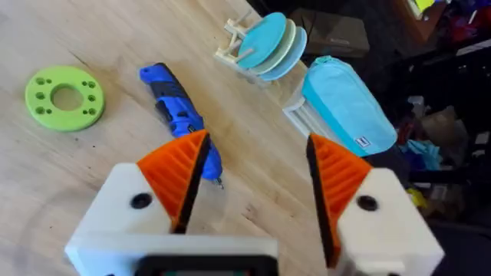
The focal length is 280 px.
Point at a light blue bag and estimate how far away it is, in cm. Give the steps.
Position in the image: (334, 90)
Opposite edges: (327, 123), (368, 91)
Span in pixels = sqrt((368 - 327)**2 + (123 - 91)**2) = 52 px
Real span ~ 9.8 cm
Depth = focal length * real span / span in pixels = 280 * 9.8 / 52 = 52.8 cm
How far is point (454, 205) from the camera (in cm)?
169.6
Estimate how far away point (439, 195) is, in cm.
175.2
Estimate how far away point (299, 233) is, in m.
0.565
